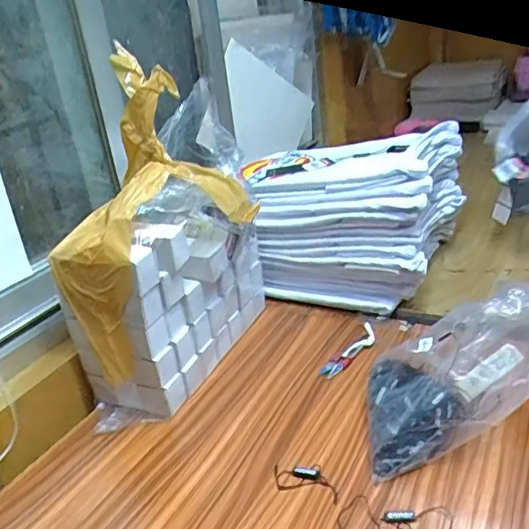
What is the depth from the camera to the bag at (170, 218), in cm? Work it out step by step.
Edge pixels: (111, 53), (202, 383)
Physical size parallel to the image plane ≈ 44.6 cm
Apparent size = √((202 − 111)² + (383 − 53)²) = 342 px
Focal length ≈ 540 px
Distance from the camera = focal length × physical size / apparent size = 540 × 44.6 / 342 = 70.4 cm
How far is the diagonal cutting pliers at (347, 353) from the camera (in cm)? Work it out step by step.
Edge pixels: (373, 329), (327, 378)
Physical size parallel to the image plane ≈ 9.2 cm
Apparent size = √((373 − 327)² + (378 − 329)²) = 67 px
Distance from the camera = focal length × physical size / apparent size = 540 × 9.2 / 67 = 74.1 cm
